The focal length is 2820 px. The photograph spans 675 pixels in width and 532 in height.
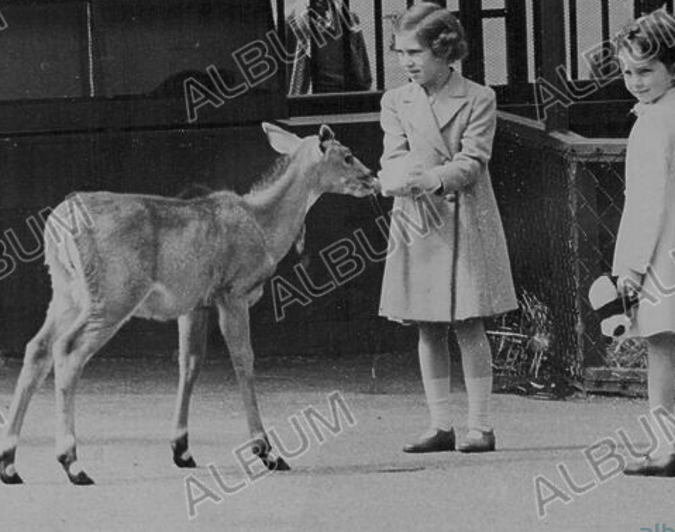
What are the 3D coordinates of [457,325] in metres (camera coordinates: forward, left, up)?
(10.82, -0.46, -0.23)

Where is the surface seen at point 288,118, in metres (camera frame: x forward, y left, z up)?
(12.88, 0.23, 0.67)

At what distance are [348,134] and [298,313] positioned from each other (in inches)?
33.9

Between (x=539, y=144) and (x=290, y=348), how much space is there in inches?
60.0

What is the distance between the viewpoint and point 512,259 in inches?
525

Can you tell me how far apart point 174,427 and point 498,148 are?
376 cm

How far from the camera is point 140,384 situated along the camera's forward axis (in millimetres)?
11211

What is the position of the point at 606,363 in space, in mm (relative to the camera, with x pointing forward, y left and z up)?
(12744, -1219, -443)

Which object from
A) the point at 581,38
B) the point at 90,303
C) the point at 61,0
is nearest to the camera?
the point at 90,303

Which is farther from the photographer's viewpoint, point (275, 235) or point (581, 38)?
point (581, 38)

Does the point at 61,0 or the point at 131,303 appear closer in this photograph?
the point at 131,303

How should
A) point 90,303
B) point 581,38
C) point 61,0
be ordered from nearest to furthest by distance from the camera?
1. point 90,303
2. point 61,0
3. point 581,38

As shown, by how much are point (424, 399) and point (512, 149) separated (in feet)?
6.19

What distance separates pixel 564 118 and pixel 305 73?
1400mm

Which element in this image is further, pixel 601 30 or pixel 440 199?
pixel 601 30

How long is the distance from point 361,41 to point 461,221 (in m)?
3.48

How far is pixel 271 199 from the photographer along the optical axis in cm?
1060

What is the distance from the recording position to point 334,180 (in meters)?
10.7

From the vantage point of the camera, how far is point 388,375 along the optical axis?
12495mm

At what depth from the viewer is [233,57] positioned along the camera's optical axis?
1223 cm

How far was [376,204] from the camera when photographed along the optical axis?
1333 cm

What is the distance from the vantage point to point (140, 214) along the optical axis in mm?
10127

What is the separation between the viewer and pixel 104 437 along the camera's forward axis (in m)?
10.5
